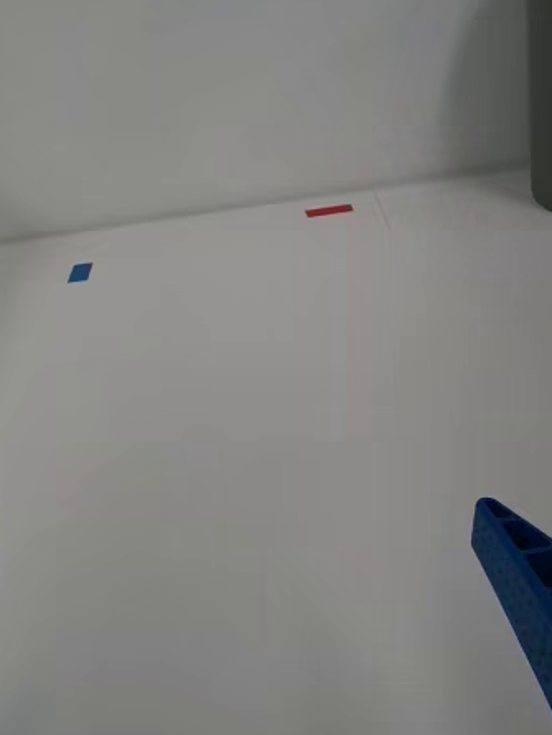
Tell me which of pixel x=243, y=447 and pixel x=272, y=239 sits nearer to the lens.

pixel x=243, y=447

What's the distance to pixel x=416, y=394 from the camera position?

378 millimetres

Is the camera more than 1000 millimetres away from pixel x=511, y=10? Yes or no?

no

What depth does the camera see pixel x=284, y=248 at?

556 millimetres

